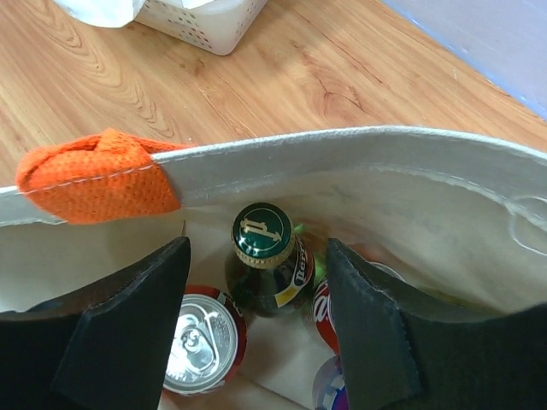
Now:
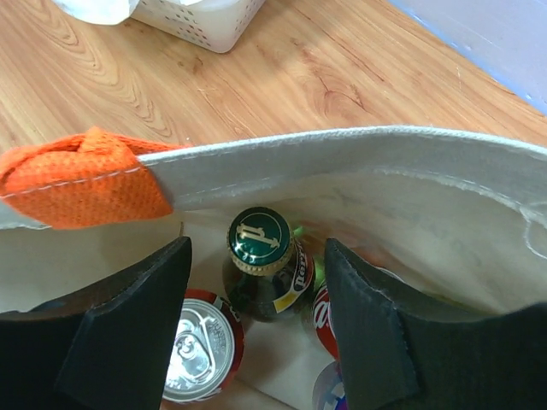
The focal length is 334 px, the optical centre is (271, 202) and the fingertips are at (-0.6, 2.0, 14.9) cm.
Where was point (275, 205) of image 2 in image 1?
[277, 201]
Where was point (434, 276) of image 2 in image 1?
[430, 271]
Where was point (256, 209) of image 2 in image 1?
[259, 205]
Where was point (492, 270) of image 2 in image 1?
[483, 263]
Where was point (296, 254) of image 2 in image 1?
[296, 249]
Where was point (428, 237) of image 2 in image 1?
[423, 232]
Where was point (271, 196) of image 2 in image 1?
[273, 192]
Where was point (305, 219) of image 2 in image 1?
[305, 217]
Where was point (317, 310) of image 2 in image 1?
[317, 304]
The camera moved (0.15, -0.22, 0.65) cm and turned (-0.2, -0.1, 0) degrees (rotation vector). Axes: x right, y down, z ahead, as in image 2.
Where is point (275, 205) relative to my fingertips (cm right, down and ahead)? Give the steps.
In image 1: (277, 201)
Lens distortion: small
With the camera's turn undone = (277, 201) rotated by (0.2, 0.1, 0) degrees = (278, 200)
Disparity in y = 200 - 205 = -5 px, too small to triangulate
Estimated depth ≈ 17.4 cm
Right of the camera = (x - centre x) * depth / focal length = (275 - 271) * 17.4 / 334 = 0.2 cm
Down from the camera = (y - centre y) * depth / focal length = (205 - 202) * 17.4 / 334 = 0.2 cm
Offset = (right, down, depth) - fingertips = (0.2, 0.2, 17.4) - (-0.6, 2.0, 14.9) = (0.8, -1.8, 2.5) cm
Would closing now pinch that exact spot? no
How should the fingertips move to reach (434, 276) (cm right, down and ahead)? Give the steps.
In image 1: (430, 271)
Lens distortion: small
With the camera's turn undone = (430, 271) rotated by (0.2, 0.1, 0) degrees = (431, 270)
Disparity in y = 270 - 276 = -6 px, too small to triangulate
Estimated depth ≈ 17.3 cm
Right of the camera ≈ 8.6 cm
Down from the camera ≈ 3.8 cm
Offset = (right, down, depth) - fingertips = (8.6, 3.8, 17.3) - (-0.6, 2.0, 14.9) = (9.2, 1.8, 2.4) cm
Would closing now pinch that exact spot? no
